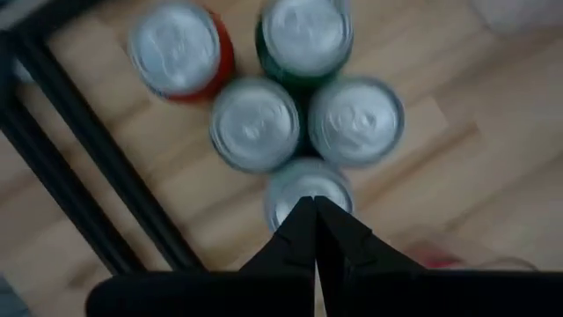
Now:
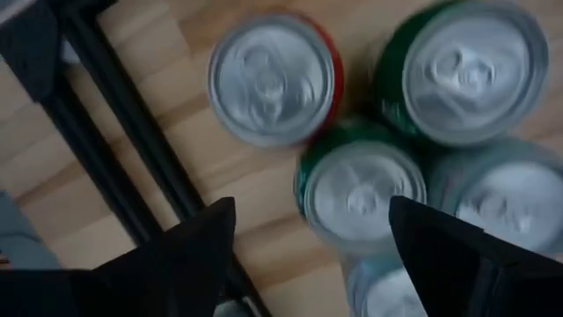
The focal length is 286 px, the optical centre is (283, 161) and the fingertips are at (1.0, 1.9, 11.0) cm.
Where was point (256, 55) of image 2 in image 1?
[164, 30]
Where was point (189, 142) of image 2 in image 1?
[135, 140]
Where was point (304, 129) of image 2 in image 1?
[204, 78]
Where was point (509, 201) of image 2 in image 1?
[355, 109]
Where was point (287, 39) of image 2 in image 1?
[186, 18]
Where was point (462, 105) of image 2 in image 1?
[306, 43]
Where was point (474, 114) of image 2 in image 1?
[316, 46]
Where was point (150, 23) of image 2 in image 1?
[94, 43]
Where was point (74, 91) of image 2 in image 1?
[26, 108]
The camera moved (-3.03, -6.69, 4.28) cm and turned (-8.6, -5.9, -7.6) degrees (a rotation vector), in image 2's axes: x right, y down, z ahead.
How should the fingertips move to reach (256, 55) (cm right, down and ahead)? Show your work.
In image 1: (164, 30)
Lens distortion: small
With the camera's turn undone = (164, 30) rotated by (8.6, 5.9, 7.6) degrees = (210, -34)
Disparity in y = -34 - 55 = -89 px
Pixels from centre = -34 - 161 = -195 px
Depth = (focal length * move down - pixels from centre * move ahead) / disparity = (286 * (-6.69) - (-195) * 4.28) / (-89) = (-1913.34 - (-834.6)) / (-89) = -1078.74 / (-89) = 12.1 cm
Right of the camera = (x - centre x) * depth / focal length = (256 - 283) * 12.1 / 286 = -1.1 cm
Down from the camera = (y - centre y) * depth / focal length = (55 - 161) * 12.1 / 286 = -4.5 cm
From the fingertips = (right, down, depth) - fingertips = (-1.1, -4.5, 12.1) - (1.0, 1.9, 11.0) = (-2.1, -6.4, 1.1) cm
Would the fingertips close on that exact spot? no
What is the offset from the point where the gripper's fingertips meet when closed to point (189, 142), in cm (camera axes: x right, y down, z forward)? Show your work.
In image 1: (135, 140)
Lens distortion: small
With the camera's turn undone = (135, 140) rotated by (8.6, 5.9, 7.6) degrees = (174, 81)
Disparity in y = 81 - 142 = -61 px
Pixels from centre = 81 - 161 = -80 px
Depth = (focal length * move down - pixels from centre * move ahead) / disparity = (286 * (-6.69) - (-80) * 4.28) / (-61) = (-1913.34 - (-342.4)) / (-61) = -1570.94 / (-61) = 25.8 cm
Right of the camera = (x - centre x) * depth / focal length = (189 - 283) * 25.8 / 286 = -8.5 cm
Down from the camera = (y - centre y) * depth / focal length = (142 - 161) * 25.8 / 286 = -1.7 cm
From the fingertips = (right, down, depth) - fingertips = (-8.5, -1.7, 25.8) - (1.0, 1.9, 11.0) = (-9.5, -3.6, 14.8) cm
Would the fingertips close on that exact spot? no
